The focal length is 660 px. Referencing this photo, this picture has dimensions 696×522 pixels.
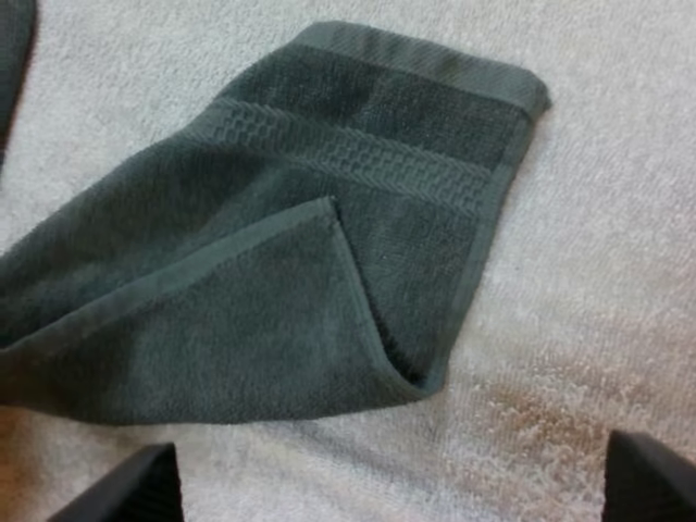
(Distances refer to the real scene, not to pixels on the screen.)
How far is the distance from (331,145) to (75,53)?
0.574ft

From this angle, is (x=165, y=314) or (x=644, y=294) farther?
(x=165, y=314)

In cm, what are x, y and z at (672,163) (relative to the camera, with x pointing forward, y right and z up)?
(27.4, 13.0, 4.4)

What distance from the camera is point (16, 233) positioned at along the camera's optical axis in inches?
15.01

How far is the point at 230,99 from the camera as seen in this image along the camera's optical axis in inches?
13.14

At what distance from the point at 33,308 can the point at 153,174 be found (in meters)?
0.10

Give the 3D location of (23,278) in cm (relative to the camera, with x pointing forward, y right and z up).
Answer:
(36.1, -18.0, -0.5)

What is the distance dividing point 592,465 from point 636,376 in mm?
40

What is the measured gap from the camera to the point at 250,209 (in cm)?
33.3

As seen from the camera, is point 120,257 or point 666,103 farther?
point 120,257

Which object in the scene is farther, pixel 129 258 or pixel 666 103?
pixel 129 258

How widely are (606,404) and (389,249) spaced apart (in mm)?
112

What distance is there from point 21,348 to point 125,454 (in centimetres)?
8.0

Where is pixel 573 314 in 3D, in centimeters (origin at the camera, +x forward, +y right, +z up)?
(27.7, 9.1, -1.9)

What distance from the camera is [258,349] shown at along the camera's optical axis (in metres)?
0.32

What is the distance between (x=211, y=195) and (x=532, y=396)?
0.18m

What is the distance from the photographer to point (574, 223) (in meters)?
0.28

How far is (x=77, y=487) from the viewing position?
13.45 inches

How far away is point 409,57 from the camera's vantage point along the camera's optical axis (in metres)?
0.32

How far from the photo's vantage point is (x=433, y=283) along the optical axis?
29.3cm

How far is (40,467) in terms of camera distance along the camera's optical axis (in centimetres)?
35.1
